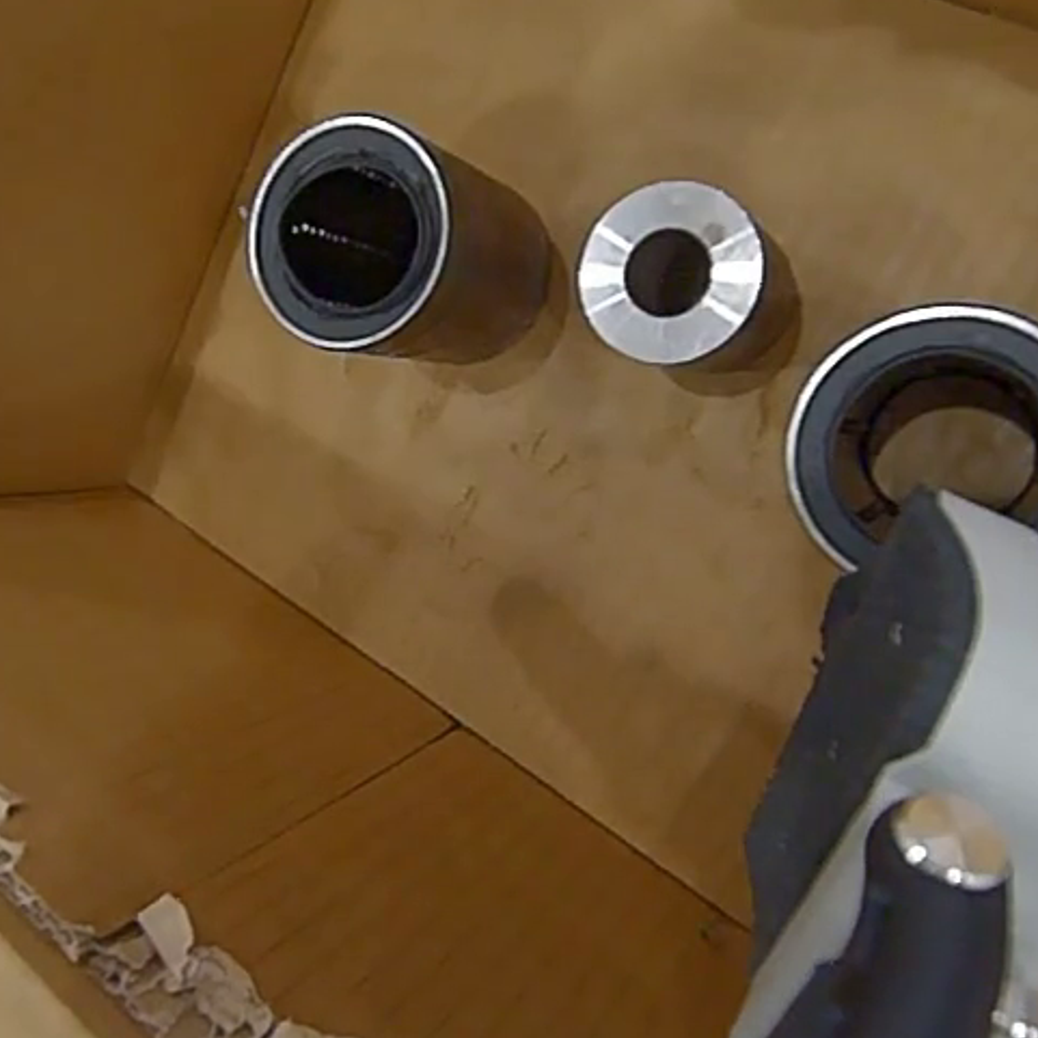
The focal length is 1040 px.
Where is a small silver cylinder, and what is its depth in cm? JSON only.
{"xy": [683, 277], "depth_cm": 22.4}
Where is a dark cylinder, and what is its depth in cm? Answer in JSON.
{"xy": [376, 238], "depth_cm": 24.7}
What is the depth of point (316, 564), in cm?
31.8
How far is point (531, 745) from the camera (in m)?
0.287
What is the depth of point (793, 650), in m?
0.252
